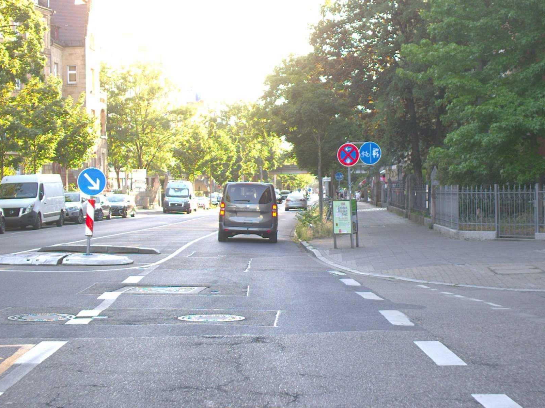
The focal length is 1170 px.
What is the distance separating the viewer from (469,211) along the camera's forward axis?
120 ft

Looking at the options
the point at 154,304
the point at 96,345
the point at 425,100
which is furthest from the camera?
the point at 425,100

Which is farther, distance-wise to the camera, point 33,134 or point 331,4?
point 33,134

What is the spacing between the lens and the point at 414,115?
48.2 meters

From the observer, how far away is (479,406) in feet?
26.7

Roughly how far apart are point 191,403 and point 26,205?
42.9 meters

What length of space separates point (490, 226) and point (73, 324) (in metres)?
21.8

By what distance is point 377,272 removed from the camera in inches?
883

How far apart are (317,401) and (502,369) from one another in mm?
2189

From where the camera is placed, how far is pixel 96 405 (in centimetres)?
818

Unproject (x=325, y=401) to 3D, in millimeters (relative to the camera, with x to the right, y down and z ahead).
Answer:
(385, 1417, 8402)

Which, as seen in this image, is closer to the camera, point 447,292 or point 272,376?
point 272,376

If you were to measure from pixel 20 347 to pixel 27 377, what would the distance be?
5.94 feet

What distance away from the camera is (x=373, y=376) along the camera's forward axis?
957 centimetres

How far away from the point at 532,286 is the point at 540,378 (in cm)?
950

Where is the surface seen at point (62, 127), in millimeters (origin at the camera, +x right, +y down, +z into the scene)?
(-10023, -3631, 55816)

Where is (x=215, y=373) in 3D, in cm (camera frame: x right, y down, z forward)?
(-47, 139, 961)

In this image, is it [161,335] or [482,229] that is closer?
[161,335]

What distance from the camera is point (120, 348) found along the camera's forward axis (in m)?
11.3

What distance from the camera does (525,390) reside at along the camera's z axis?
8.83 metres

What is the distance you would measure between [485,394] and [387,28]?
32.9 metres

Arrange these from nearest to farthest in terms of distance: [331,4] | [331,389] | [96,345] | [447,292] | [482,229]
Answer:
[331,389]
[96,345]
[447,292]
[482,229]
[331,4]

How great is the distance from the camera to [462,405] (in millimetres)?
8177
